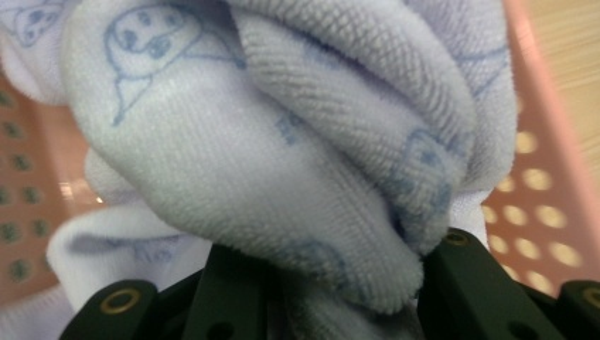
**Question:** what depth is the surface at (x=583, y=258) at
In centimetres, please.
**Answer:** 11.5 cm

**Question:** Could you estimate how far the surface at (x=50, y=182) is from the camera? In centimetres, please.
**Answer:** 15.6 cm

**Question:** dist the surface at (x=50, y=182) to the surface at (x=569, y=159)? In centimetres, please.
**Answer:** 23.1 cm

